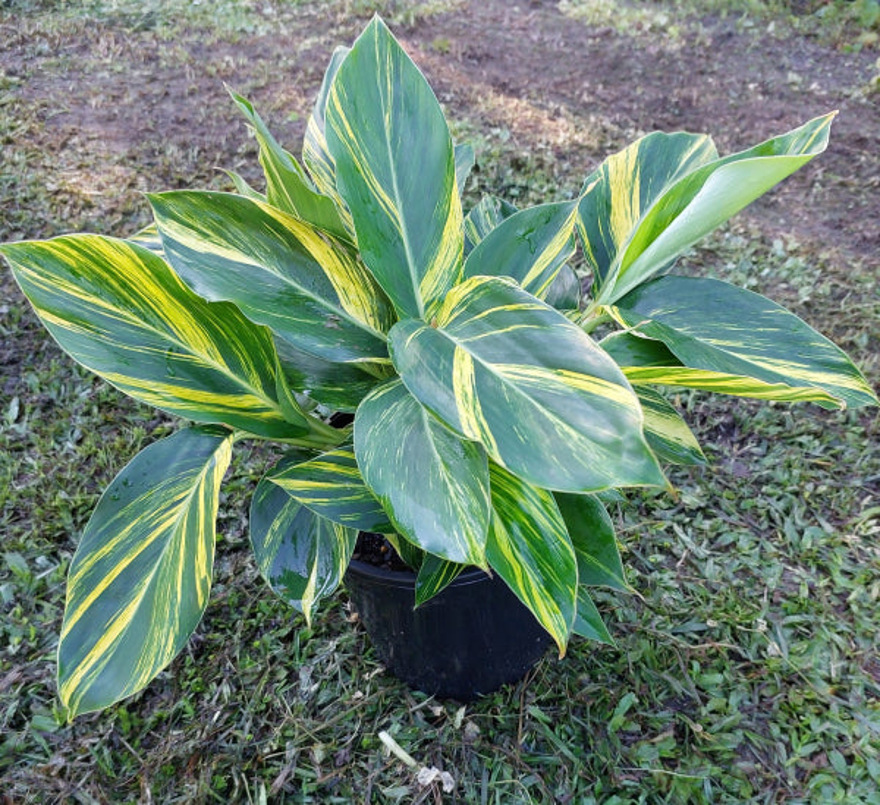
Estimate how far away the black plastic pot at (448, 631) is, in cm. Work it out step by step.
Opposite edges: (363, 627), (552, 641)
True size ≈ 27.4 cm
Apparent size = √((552 − 363)² + (641 − 627)²) = 190 px
Focal length ≈ 690 px
Distance from the camera = focal length × true size ÷ apparent size = 690 × 27.4 ÷ 190 = 99.5 cm
